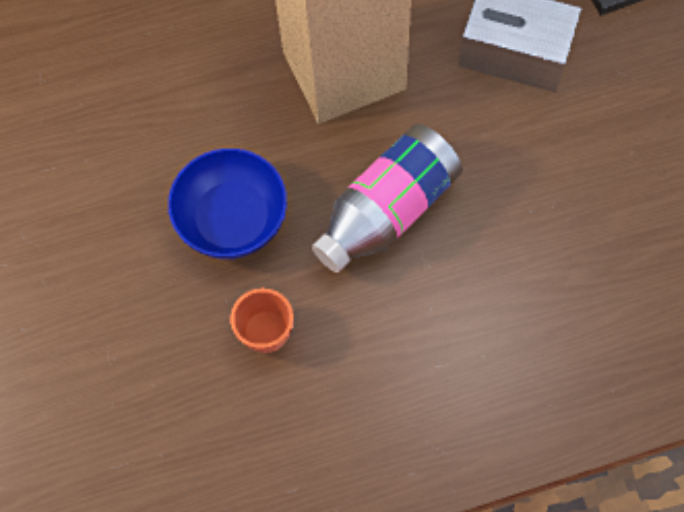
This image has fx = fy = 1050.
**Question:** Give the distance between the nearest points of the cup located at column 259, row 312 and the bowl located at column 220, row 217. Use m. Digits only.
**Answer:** 0.033

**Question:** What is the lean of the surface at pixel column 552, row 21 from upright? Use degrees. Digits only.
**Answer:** 90

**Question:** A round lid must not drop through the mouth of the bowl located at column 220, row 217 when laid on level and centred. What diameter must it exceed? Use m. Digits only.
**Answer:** 0.091

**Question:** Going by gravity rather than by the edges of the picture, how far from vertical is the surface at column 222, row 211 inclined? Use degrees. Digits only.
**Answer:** 90

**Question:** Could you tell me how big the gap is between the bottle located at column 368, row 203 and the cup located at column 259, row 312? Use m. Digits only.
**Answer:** 0.047

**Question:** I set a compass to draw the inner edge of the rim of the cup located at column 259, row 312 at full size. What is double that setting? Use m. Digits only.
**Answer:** 0.043

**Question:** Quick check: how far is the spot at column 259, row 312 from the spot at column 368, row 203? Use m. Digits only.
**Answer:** 0.127

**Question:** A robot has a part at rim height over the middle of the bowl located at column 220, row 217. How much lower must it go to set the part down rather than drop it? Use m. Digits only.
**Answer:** 0.026

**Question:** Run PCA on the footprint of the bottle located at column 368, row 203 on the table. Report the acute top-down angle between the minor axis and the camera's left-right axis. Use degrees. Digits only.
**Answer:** 48

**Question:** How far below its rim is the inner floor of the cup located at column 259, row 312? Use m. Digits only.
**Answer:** 0.032

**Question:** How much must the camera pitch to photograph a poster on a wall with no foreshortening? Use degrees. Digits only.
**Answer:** 68

